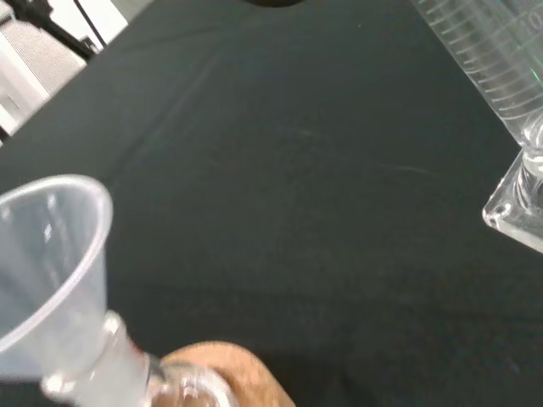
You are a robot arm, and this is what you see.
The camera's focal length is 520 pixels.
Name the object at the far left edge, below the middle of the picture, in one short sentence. It is a translucent plastic funnel.
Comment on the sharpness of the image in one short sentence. The image is somewhat soft and lacks fine detail.
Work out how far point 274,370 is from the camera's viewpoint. roughly 9.4 inches
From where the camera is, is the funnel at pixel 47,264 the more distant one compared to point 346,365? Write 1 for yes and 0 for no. 0
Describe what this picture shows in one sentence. A translucent plastic funnel sits in the neck of a clear vessel near a round cork-coloured piece, with a clear container marked with graduation lines across from it on a dark surface.
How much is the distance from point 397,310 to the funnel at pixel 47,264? roughly 5.9 inches
